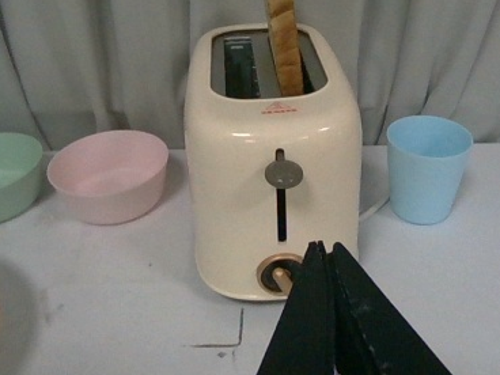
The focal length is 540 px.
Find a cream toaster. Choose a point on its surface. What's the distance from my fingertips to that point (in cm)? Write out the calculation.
Where the fingertips would meet: at (302, 253), depth ≈ 10.0 cm
Cream toaster: at (273, 159), depth ≈ 36.0 cm
Forward = object depth − fingertip depth = 36.0 − 10.0 = 26.0 cm
Right of the fingertips ≈ 0.1 cm
Down from the fingertips ≈ -0.4 cm
Distance = √(forward² + right² + down²) = √(26.0² + 0.1² + (-0.4)²) = 26.0 cm
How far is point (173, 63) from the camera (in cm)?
55.0
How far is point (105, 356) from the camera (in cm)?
39.1
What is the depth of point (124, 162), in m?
0.591
